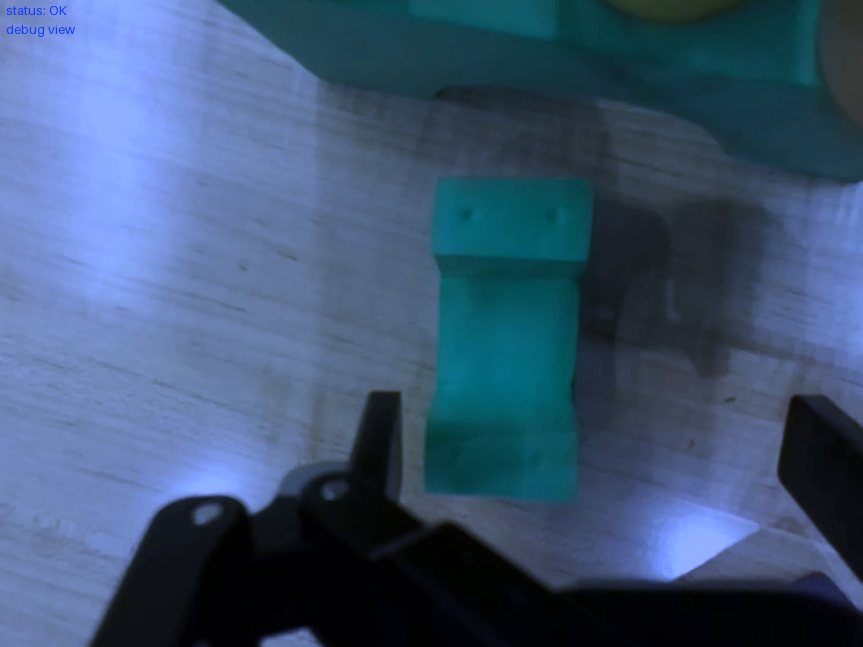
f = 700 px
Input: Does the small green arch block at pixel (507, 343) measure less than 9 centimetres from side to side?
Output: yep
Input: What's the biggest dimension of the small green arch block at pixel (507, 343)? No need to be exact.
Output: 8 centimetres, roughly.
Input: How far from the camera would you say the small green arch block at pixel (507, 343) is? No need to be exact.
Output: Somewhere near 18 centimetres.
